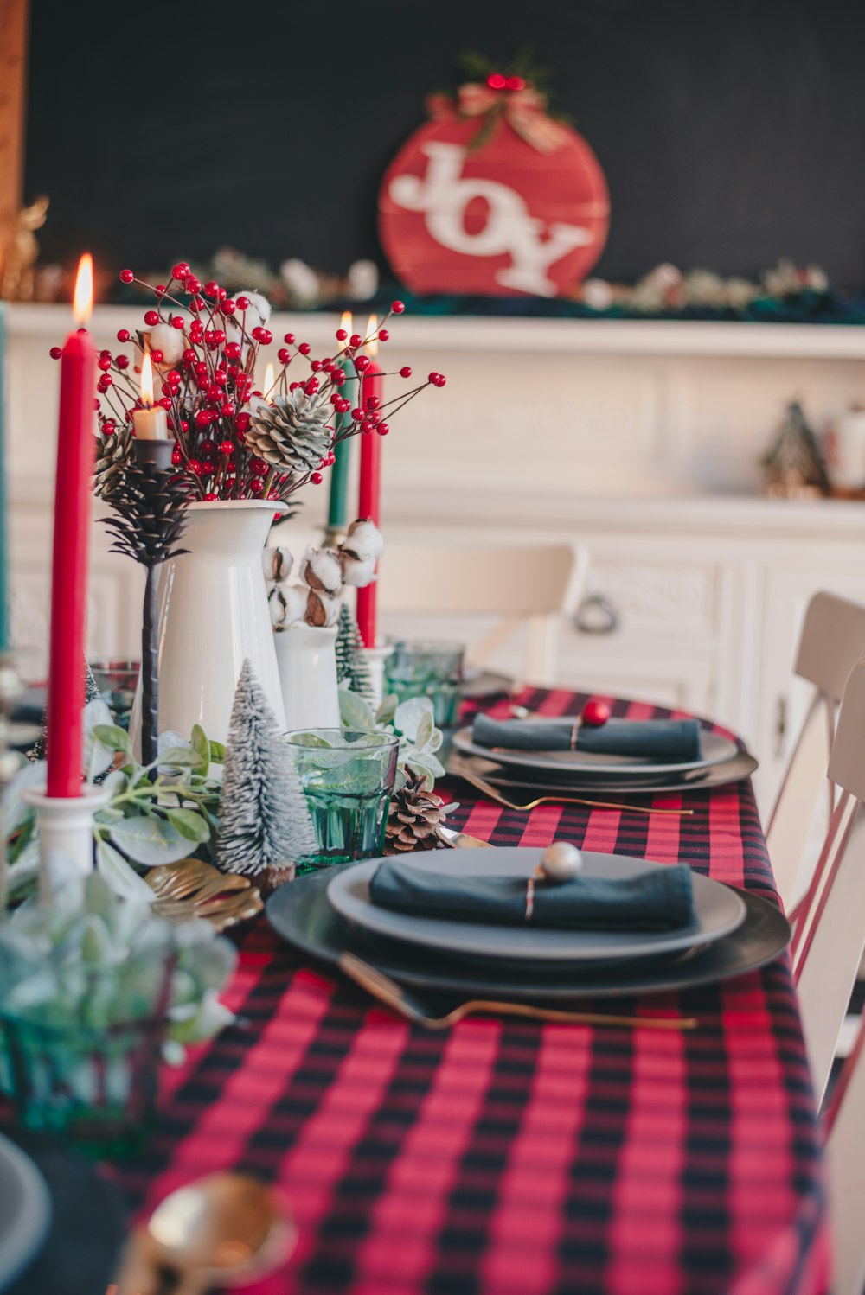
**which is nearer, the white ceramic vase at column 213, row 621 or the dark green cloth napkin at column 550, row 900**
The dark green cloth napkin.

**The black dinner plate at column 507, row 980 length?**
28.2 centimeters.

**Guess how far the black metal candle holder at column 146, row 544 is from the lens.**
120.6 centimeters.

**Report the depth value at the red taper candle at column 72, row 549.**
102.5 centimeters.

